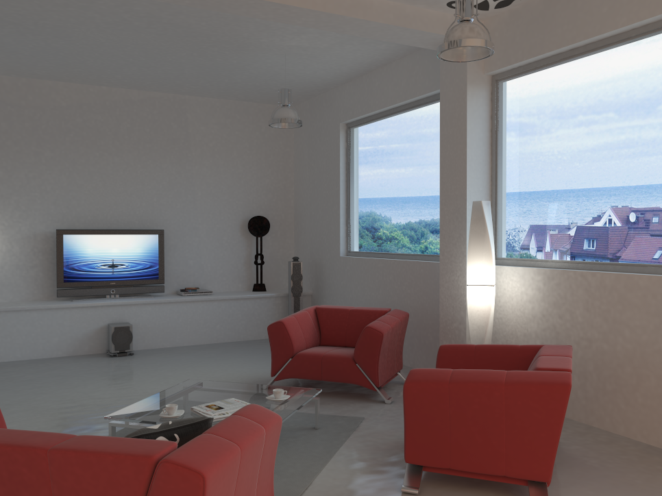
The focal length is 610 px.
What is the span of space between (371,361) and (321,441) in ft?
3.82

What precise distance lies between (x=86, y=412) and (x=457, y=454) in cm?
323

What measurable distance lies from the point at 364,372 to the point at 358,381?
0.10m

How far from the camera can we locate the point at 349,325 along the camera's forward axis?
20.1ft

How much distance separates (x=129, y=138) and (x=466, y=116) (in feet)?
16.0

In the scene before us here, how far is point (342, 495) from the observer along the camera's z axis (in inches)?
136

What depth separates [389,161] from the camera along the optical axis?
740 centimetres

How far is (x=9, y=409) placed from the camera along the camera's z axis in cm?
520

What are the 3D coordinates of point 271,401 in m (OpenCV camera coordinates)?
(-0.43, 1.10, 4.35)

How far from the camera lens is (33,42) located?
6318mm

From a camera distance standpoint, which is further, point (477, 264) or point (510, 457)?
point (477, 264)

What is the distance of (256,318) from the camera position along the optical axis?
8.66 metres

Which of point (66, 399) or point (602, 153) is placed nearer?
point (602, 153)

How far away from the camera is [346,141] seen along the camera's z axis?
8262 millimetres

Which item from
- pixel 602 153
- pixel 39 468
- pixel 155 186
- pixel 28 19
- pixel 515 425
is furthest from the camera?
pixel 155 186

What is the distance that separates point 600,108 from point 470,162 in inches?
49.7

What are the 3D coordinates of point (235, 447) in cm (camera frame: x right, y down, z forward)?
(-36, 76, 232)

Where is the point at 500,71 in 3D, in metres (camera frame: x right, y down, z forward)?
(1.57, -1.64, 5.64)

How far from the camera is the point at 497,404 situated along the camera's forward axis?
3.36 metres

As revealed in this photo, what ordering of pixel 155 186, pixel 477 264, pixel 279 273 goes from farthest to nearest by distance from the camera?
pixel 279 273
pixel 155 186
pixel 477 264

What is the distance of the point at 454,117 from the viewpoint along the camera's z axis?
582cm

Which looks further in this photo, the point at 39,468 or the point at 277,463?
the point at 277,463

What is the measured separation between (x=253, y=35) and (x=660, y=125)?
382 centimetres
